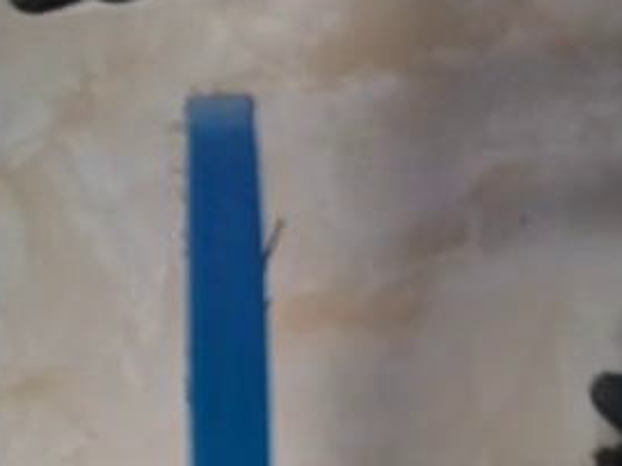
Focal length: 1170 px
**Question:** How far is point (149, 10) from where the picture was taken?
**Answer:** The camera is 27.6 cm from point (149, 10).

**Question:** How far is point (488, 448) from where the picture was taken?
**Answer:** The camera is 20.5 cm from point (488, 448).

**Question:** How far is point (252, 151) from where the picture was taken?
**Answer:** The camera is 13.1 cm from point (252, 151).

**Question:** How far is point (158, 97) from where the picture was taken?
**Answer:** The camera is 27.1 cm from point (158, 97).

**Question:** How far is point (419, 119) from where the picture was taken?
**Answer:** The camera is 22.2 cm from point (419, 119).

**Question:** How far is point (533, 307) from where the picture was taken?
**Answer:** The camera is 20.2 cm from point (533, 307).

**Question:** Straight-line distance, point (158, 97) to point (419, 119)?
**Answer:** 7.6 cm

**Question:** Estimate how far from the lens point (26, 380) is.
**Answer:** Somewhere near 29.6 cm.

